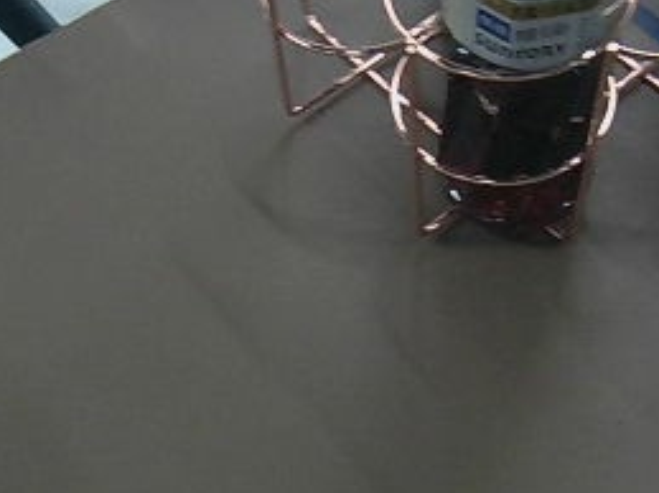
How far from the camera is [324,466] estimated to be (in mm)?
439

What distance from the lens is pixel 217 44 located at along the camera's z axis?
1.832ft

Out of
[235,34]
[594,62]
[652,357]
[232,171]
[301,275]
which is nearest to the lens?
[594,62]

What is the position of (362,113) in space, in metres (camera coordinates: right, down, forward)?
(0.015, -0.058, 0.529)

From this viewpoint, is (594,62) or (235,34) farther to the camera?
(235,34)

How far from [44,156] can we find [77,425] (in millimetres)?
134

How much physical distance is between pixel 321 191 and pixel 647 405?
0.537 feet

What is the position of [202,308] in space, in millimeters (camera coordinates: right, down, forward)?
(-51, 25, 482)

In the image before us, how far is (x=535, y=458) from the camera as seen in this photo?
432 millimetres

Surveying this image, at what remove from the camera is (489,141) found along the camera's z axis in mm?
448

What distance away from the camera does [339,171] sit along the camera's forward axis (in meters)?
0.51

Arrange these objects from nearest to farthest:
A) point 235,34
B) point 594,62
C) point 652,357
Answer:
point 594,62
point 652,357
point 235,34

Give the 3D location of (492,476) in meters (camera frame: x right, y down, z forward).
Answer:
(0.060, 0.085, 0.430)

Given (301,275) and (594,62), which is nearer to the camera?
(594,62)

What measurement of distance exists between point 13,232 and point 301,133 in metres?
0.13

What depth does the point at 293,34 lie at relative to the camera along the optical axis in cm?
55.5

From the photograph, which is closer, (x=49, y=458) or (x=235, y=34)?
(x=49, y=458)

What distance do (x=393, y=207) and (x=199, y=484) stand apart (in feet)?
0.47

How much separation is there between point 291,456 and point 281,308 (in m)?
0.07

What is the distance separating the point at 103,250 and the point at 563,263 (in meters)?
0.19

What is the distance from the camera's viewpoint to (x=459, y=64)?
1.406 ft

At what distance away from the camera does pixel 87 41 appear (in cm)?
56.6

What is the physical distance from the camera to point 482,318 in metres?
0.47
